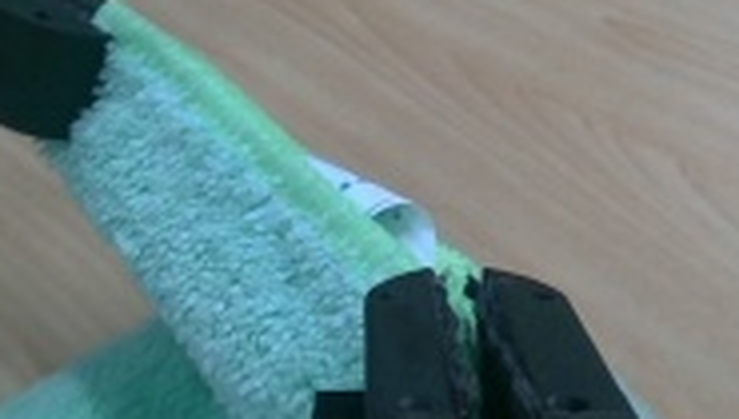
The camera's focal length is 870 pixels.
the point at [345, 197] distance from viewpoint = 0.113 meters
the point at [305, 21] range from camera = 0.348 meters
deeper object, the point at [693, 289] vs the point at [133, 161] = the point at [693, 289]
the point at [425, 145] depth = 0.275 meters
depth to the point at [189, 105] = 0.138 meters
